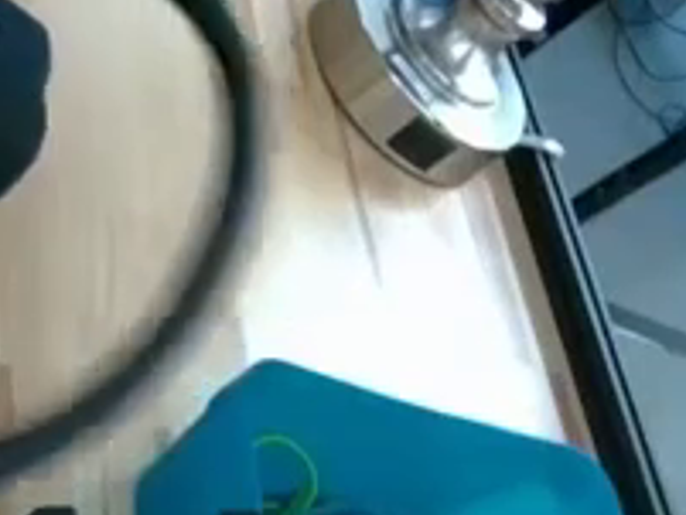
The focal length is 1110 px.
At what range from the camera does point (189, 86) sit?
20.19 inches

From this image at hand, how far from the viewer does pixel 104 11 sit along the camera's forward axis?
49.6 cm

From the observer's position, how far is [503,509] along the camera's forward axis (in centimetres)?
45.7

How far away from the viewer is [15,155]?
0.909ft

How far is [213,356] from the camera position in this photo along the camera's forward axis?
430 mm

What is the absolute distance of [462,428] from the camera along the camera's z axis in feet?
1.338

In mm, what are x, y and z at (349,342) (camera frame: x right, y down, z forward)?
(1, 37, 498)

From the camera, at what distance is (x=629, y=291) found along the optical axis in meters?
2.723

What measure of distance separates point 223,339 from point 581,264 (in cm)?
27.7

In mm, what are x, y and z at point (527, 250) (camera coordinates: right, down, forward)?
(95, -2, 655)

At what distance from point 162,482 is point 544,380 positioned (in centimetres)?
28.7

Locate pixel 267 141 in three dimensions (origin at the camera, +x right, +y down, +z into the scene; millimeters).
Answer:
(-37, -53, 533)

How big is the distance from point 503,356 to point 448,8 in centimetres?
18.2

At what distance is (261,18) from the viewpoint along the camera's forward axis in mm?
586

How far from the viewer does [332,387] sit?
1.195 ft
